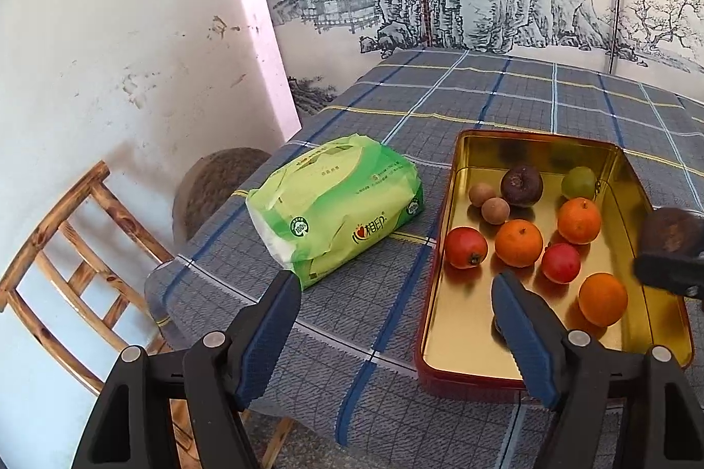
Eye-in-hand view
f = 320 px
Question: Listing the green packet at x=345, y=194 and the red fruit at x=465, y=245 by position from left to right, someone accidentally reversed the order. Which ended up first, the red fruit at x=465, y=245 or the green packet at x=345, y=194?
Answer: The red fruit

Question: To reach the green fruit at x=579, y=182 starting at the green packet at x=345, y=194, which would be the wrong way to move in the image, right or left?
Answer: Left

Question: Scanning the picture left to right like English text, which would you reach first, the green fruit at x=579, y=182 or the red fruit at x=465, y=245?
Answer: The red fruit

